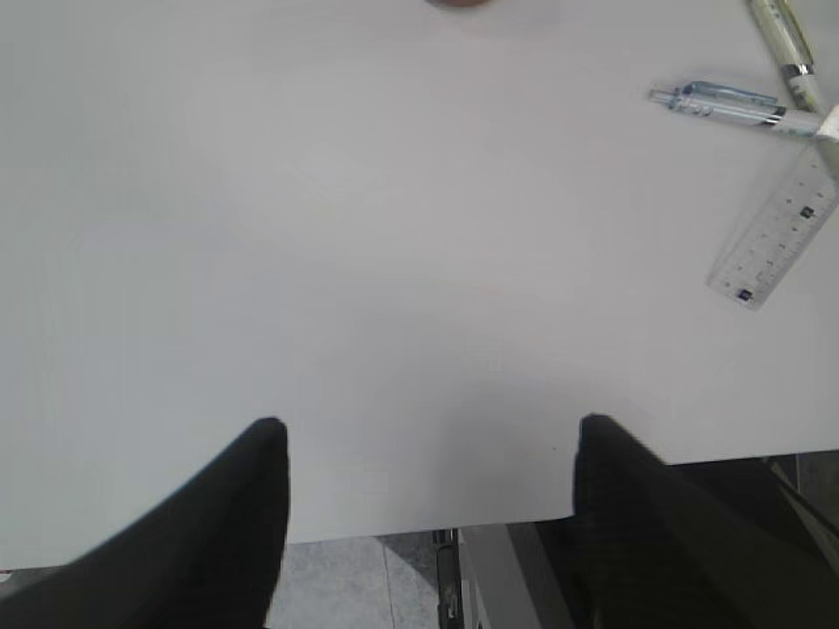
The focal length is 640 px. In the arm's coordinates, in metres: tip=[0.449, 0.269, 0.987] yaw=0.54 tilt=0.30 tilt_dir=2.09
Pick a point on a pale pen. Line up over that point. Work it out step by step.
Pale pen: pixel (783, 33)
Where the gripper would land: (423, 323)
Gap right in the picture ≈ 0.178 m
Gap up in the picture ≈ 0.150 m
Picture right, in the arm's axes = (cos(yaw), sin(yaw)) = (cos(0.54), sin(0.54)) = (0.858, 0.514)
Picture up, in the arm's axes = (-sin(yaw), cos(yaw)) = (-0.514, 0.858)
Move = gap right * picture right + gap up * picture up = 0.178 * (0.858, 0.514) + 0.150 * (-0.514, 0.858) = (0.076, 0.220) m
Target = tip + move = (0.449, 0.269) + (0.076, 0.220) = (0.525, 0.489) m
Length of the move = sqrt(0.076^2 + 0.220^2) = 0.233 m
Lined up before moving (within 0.02 m)? 0.233 >= 0.02, so no
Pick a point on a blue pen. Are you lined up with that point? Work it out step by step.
Blue pen: pixel (734, 106)
Where the gripper would land: (423, 323)
Gap right in the picture ≈ 0.154 m
Gap up in the picture ≈ 0.113 m
Picture right, in the arm's axes = (cos(yaw), sin(yaw)) = (cos(0.54), sin(0.54)) = (0.858, 0.514)
Picture up, in the arm's axes = (-sin(yaw), cos(yaw)) = (-0.514, 0.858)
Move = gap right * picture right + gap up * picture up = 0.154 * (0.858, 0.514) + 0.113 * (-0.514, 0.858) = (0.074, 0.176) m
Target = tip + move = (0.449, 0.269) + (0.074, 0.176) = (0.523, 0.445) m
Length of the move = sqrt(0.074^2 + 0.176^2) = 0.191 m
Lined up (within 0.02 m)? 0.191 >= 0.02, so no
